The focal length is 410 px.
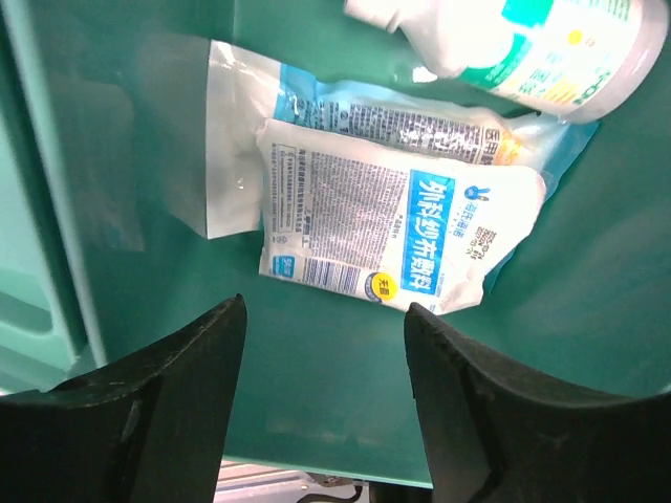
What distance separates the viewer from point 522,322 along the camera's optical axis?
17.9 centimetres

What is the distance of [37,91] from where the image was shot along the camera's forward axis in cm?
6.5

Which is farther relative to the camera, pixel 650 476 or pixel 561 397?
pixel 561 397

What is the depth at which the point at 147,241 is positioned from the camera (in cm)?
12.7

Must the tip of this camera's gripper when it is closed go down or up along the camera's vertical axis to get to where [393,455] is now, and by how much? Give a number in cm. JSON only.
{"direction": "down", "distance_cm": 5.9}

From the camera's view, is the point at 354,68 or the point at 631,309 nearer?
the point at 631,309

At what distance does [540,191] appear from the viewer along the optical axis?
5.94 inches

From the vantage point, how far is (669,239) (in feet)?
0.379

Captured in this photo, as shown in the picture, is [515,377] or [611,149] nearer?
[515,377]

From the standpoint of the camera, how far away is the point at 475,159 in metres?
0.166

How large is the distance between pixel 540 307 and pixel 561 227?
0.109ft

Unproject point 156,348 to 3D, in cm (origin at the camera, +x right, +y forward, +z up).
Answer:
(-3.9, 9.4, -2.2)

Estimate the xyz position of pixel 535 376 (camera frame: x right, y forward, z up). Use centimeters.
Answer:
(4.0, 7.9, -2.4)

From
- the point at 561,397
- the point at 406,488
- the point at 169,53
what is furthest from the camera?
the point at 406,488

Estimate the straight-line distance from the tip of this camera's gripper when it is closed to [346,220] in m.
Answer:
0.045

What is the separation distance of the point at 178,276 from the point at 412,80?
129mm

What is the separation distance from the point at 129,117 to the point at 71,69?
0.089ft

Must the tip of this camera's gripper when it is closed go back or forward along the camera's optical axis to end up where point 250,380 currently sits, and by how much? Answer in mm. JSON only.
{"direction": "forward", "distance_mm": 19}

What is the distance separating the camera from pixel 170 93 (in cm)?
12.3

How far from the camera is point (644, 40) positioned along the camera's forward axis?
0.125 meters

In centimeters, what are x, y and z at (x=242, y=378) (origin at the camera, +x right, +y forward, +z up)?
(-3.5, 16.8, -5.1)

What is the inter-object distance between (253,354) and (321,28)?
13.9cm

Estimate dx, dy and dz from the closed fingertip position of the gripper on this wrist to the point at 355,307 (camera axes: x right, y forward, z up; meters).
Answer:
(0.016, 0.064, -0.009)

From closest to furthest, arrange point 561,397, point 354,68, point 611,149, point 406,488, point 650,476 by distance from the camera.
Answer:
point 650,476 → point 561,397 → point 611,149 → point 354,68 → point 406,488

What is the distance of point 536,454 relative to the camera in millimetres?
56

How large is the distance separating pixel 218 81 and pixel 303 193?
0.175 ft

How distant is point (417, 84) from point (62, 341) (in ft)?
0.533
